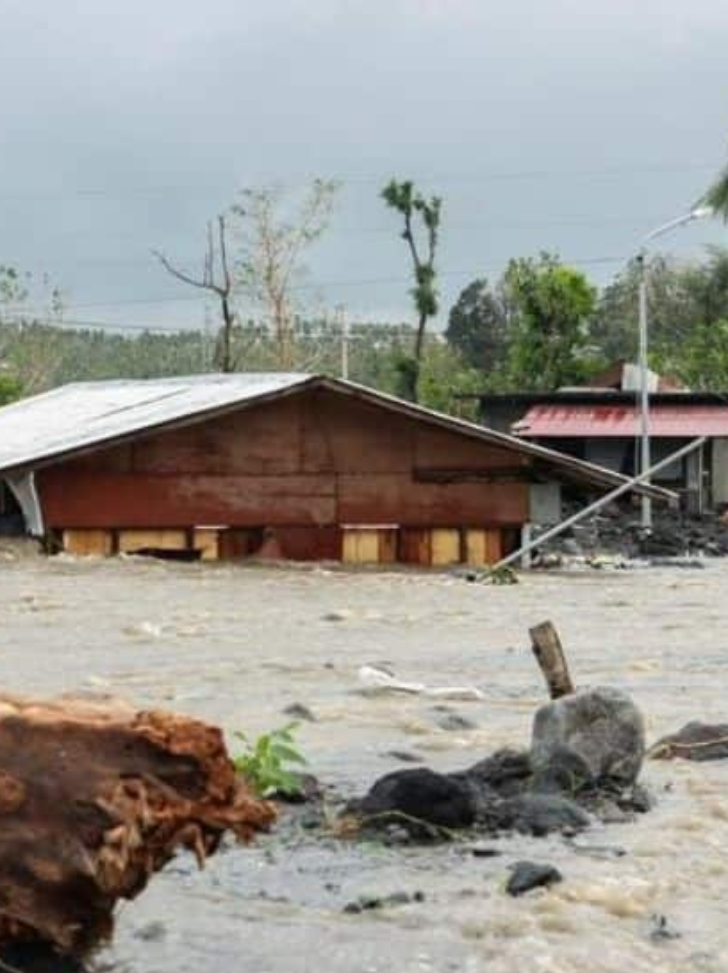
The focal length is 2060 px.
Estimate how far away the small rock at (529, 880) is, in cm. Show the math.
Opposite edges: (504, 887), (559, 870)
True size ≈ 19.7 cm
Size in pixels = √((559 - 504)² + (887 - 870)²) = 58 px
Distance = focal length × true size / size in pixels = 2060 × 19.7 / 58 = 699.7 cm
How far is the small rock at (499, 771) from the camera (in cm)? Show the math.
Opposite edges: (474, 785), (529, 754)
True size ≈ 27.0 cm
Size in pixels = √((529 - 474)² + (785 - 754)²) = 63 px
Distance = focal length × true size / size in pixels = 2060 × 27.0 / 63 = 882.9 cm
